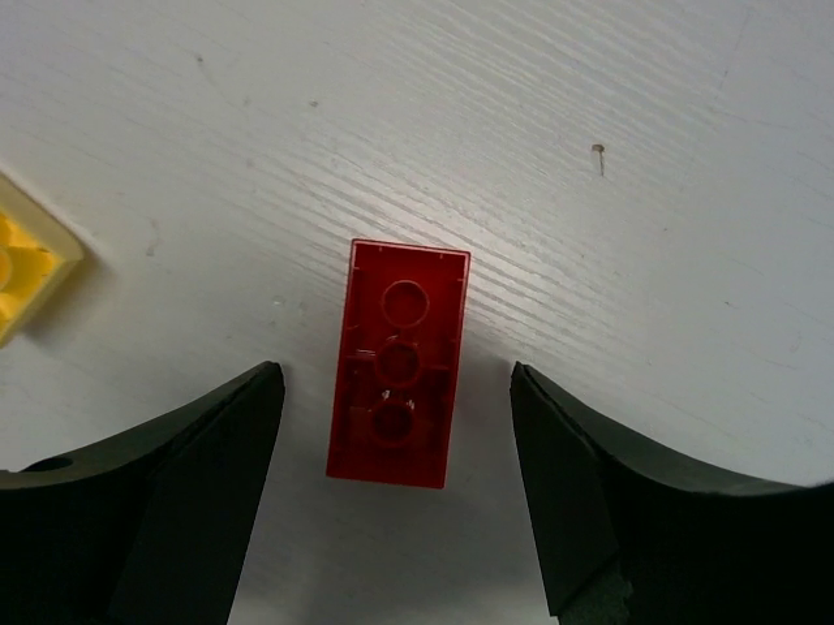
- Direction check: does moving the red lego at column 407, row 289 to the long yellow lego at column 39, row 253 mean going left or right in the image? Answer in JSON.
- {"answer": "left"}
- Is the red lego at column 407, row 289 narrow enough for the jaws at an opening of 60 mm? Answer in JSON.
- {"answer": true}
